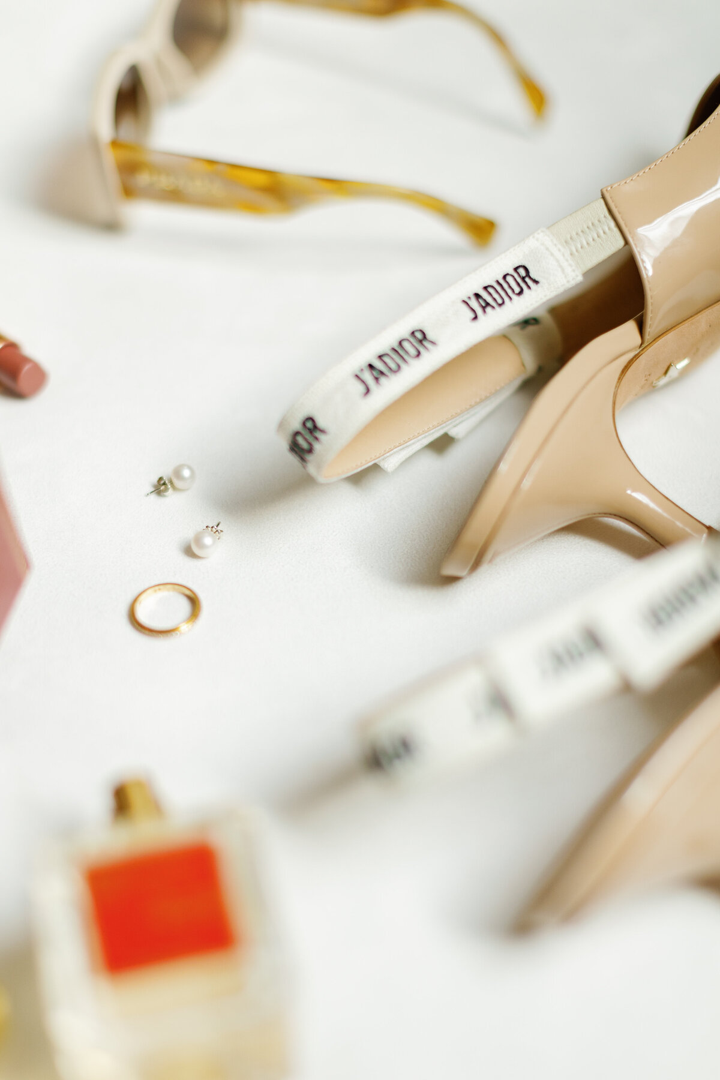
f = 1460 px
<question>Say which is nearer to the lens: the tortoiseshell sunglasses arm at (259, 187) or the gold ring at (165, 590).
a: the gold ring
b: the tortoiseshell sunglasses arm</question>
<answer>a</answer>
<question>Depth to the orange label on perfume at (159, 907), please.
a: 330 mm
b: 566 mm</question>
<answer>a</answer>
<question>What's the camera depth reading for the white j'adior ribbon strap at (447, 338)?
a: 663 mm
b: 268 mm
c: 421 mm
d: 170 mm</question>
<answer>c</answer>
